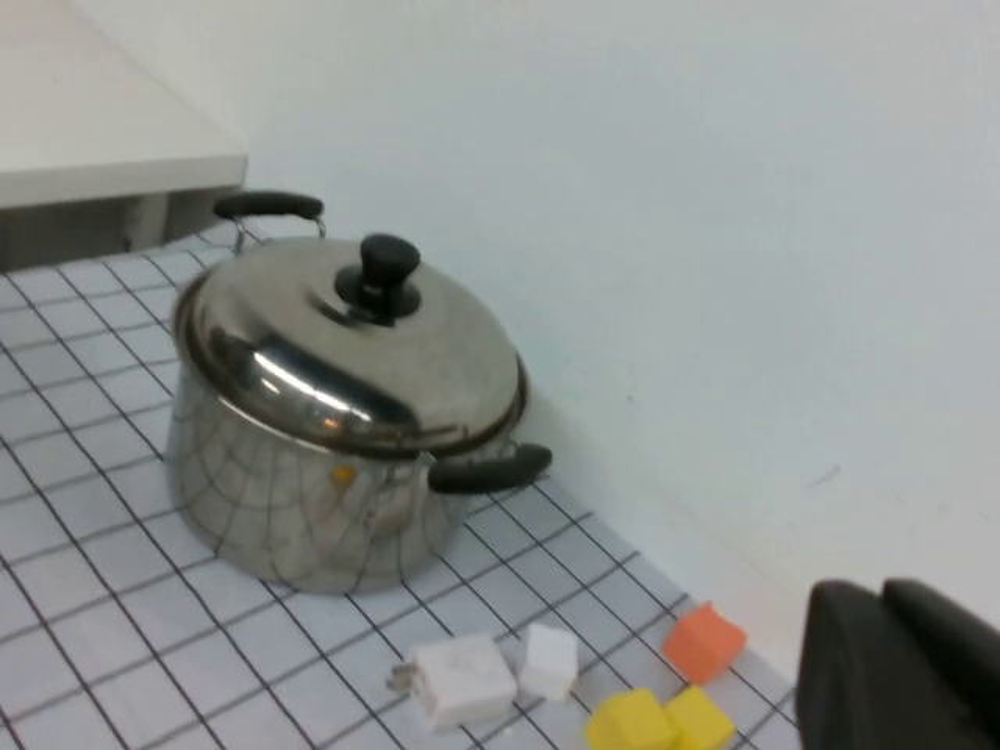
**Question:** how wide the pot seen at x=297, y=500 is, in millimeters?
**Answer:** 214 mm

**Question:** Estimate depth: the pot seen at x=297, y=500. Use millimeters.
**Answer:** 547 mm

